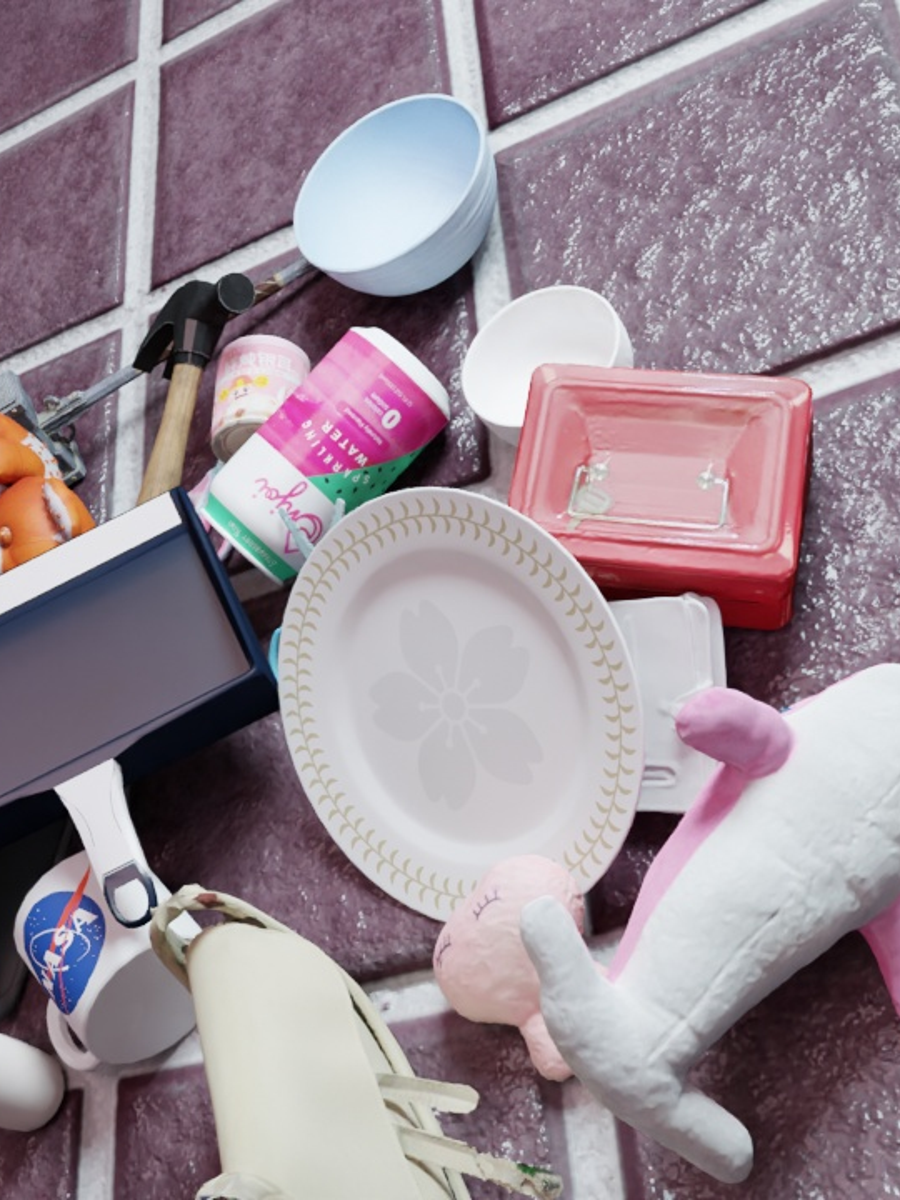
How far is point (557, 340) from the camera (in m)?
0.93
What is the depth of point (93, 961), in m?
0.86
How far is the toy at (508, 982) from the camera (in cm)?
77.7
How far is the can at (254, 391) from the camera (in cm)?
107.3
